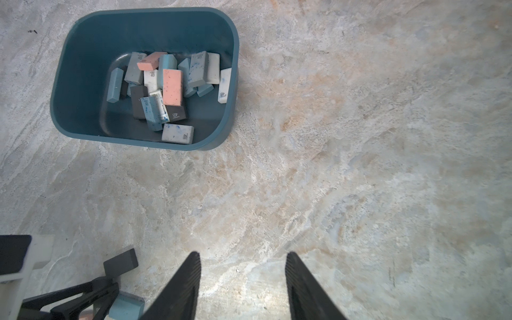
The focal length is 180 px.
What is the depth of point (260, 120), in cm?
25.6
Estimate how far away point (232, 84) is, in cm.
19.9
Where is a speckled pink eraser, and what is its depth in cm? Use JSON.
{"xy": [173, 97], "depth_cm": 24.7}
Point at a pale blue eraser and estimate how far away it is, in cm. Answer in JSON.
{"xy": [116, 75], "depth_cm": 26.3}
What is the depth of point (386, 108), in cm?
23.3
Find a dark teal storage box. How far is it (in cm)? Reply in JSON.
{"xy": [182, 31], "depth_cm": 24.7}
